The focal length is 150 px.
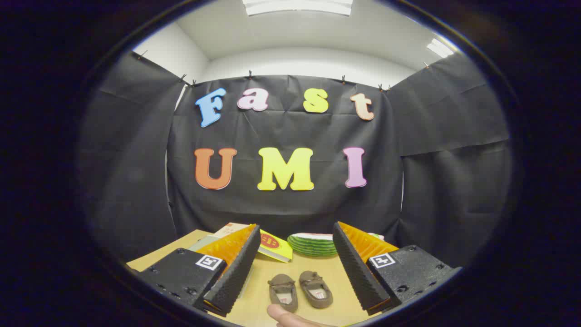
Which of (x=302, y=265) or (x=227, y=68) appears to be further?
(x=227, y=68)

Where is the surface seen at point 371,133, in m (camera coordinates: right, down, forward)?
(0.554, -0.259, 0.936)

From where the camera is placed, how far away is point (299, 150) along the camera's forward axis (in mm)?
943

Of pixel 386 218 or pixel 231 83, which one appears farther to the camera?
pixel 231 83

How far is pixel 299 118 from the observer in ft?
3.188

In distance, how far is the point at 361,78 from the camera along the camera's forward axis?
1052 millimetres

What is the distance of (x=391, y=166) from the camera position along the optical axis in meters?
0.902

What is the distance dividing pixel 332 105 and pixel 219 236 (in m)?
1.199

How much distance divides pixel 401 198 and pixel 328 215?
0.589m

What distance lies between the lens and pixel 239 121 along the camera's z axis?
96.5 cm

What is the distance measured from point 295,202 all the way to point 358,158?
0.536m

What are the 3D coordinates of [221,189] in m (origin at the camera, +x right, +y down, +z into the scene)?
(-0.488, 0.188, 0.873)

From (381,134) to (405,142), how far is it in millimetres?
212

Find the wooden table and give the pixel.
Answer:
(268, 273)

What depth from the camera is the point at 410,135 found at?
0.803 metres

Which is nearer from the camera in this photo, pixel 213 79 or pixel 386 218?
pixel 386 218

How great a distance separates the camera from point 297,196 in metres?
0.894

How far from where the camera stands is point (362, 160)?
3.047 feet
